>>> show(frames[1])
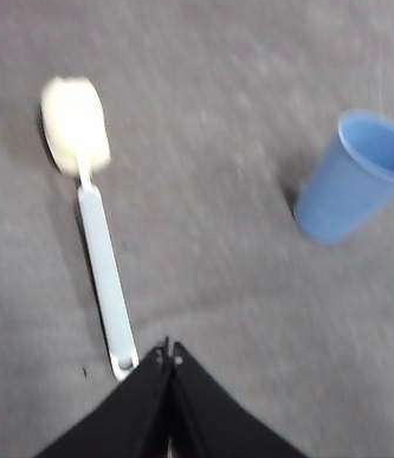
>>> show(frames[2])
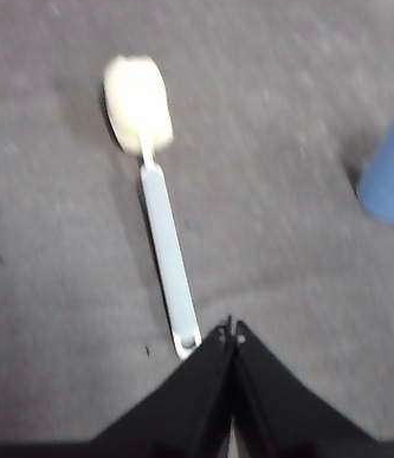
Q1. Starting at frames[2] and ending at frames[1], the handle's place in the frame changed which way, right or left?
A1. Left

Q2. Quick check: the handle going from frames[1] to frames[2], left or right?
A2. Right

